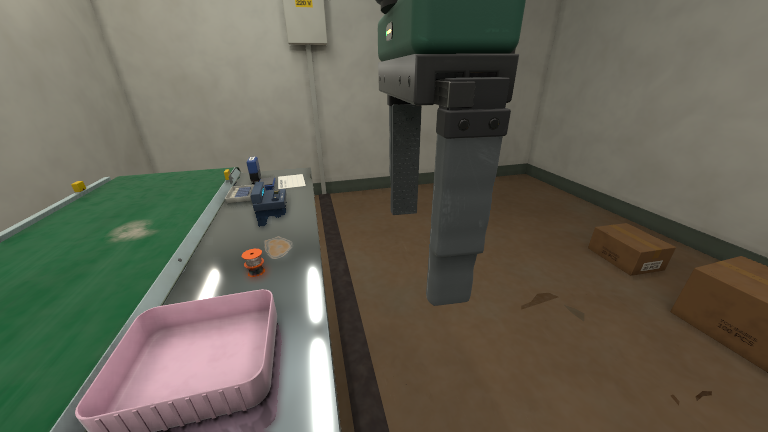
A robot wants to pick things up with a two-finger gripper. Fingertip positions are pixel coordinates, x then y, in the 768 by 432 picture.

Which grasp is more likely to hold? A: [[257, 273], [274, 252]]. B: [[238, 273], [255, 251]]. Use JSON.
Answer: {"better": "B", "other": "slips"}

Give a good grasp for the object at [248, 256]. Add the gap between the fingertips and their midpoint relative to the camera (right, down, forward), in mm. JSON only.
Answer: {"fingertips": [[238, 265], [268, 257]], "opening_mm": 54, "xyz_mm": [-250, 87, 561]}

